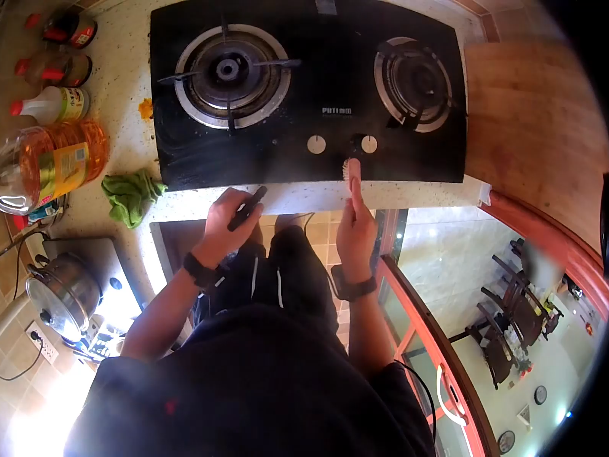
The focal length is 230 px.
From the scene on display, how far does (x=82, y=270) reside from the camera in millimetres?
394

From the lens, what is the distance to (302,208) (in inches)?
19.49

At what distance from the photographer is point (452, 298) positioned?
1.923 metres

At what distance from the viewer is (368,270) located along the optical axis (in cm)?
41.1

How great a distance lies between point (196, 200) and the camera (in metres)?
0.452

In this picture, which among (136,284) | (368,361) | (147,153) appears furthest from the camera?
(136,284)

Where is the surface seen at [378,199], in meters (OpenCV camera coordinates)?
(0.171, -0.066, 0.517)

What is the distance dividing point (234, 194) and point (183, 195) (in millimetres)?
145

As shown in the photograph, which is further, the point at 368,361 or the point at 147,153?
the point at 147,153

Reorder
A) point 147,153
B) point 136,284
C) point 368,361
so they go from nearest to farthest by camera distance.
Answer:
point 368,361
point 147,153
point 136,284

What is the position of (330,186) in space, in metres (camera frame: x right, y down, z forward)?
(0.055, -0.088, 0.487)

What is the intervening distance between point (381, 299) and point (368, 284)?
1.222m

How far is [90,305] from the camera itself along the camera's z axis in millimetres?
400

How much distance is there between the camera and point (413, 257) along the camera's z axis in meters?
1.578

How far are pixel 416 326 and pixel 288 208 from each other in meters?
0.988

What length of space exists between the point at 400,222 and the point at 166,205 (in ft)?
4.474

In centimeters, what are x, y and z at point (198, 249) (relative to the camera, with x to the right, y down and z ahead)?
(-17.9, 3.6, 37.0)

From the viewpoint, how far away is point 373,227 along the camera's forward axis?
1.325 ft

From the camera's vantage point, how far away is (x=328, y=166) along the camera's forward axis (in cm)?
46.7

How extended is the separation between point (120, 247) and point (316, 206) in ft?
1.675

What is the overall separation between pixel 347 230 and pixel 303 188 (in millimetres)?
132

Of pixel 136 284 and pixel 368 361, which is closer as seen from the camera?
pixel 368 361
